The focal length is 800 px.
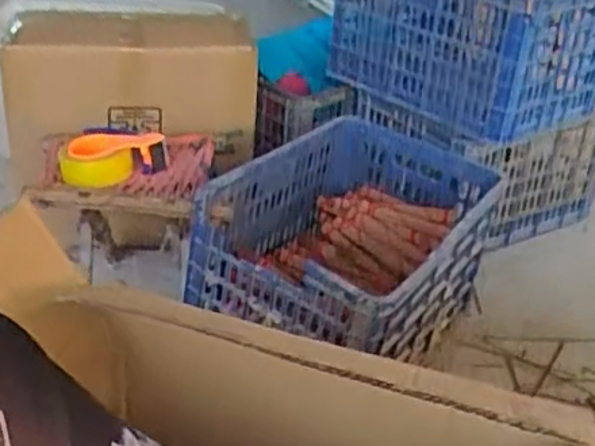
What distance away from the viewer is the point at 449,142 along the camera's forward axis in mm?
1459

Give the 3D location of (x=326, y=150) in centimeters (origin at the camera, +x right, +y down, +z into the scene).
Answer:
(5.2, -13.0, 143.3)

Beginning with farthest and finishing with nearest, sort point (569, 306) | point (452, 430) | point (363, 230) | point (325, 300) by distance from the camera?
point (569, 306) > point (363, 230) > point (325, 300) > point (452, 430)

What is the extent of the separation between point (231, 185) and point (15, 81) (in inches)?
20.81

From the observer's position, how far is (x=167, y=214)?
47.87 inches

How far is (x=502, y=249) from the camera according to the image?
5.201 ft

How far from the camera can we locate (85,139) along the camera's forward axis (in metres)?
1.325

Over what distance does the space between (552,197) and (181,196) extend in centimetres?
75.9

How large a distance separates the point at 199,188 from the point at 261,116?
58.0 cm

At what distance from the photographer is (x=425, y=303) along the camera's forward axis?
46.89 inches

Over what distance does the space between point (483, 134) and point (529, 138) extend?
0.086 meters

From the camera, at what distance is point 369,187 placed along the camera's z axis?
58.18 inches

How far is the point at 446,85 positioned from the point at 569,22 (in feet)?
0.741

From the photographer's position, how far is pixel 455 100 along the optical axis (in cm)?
140.9

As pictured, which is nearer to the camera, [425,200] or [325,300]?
[325,300]

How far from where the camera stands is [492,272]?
1552 mm

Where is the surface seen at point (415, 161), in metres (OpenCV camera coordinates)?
(0.203, -0.105, 1.370)

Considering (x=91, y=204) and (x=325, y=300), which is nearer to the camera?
(x=325, y=300)

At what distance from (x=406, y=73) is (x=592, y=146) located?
42.1cm

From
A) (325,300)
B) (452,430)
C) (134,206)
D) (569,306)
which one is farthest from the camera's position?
(569,306)

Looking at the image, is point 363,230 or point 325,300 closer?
point 325,300

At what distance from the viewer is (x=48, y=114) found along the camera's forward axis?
142.3 centimetres

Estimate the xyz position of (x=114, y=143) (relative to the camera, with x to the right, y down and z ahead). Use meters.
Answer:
(-0.305, -0.132, 1.320)
